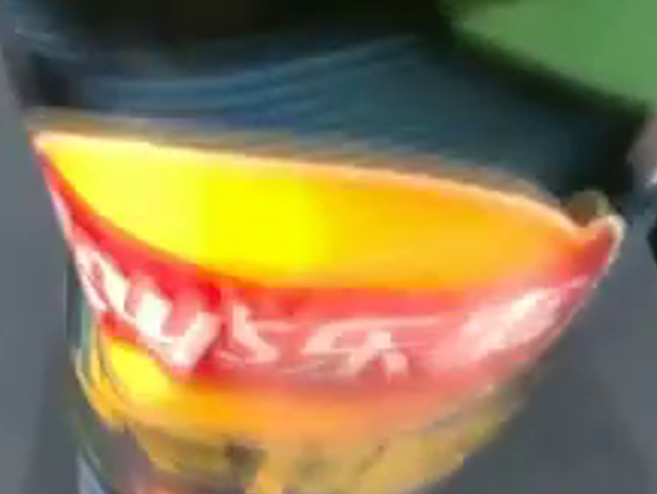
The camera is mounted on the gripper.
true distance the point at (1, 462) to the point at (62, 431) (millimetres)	14
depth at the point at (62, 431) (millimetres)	215
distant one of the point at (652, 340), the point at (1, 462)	point at (652, 340)
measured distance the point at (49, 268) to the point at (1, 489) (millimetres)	54
